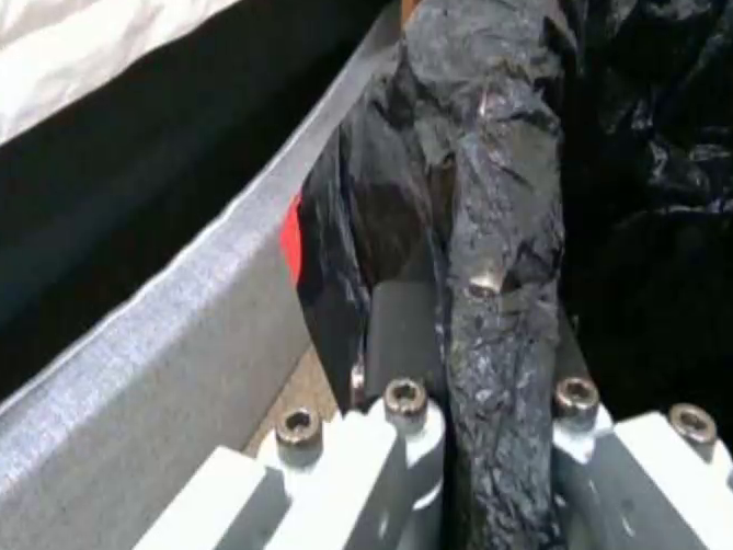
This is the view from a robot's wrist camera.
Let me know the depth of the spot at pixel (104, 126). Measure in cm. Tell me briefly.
About 38cm from the camera.

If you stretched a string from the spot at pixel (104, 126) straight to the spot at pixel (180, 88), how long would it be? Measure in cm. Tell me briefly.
Roughly 7cm in a straight line.

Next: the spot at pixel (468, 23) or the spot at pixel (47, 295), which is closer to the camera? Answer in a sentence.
It's the spot at pixel (468, 23).

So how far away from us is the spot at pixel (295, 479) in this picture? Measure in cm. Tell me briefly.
Estimated at 9cm.

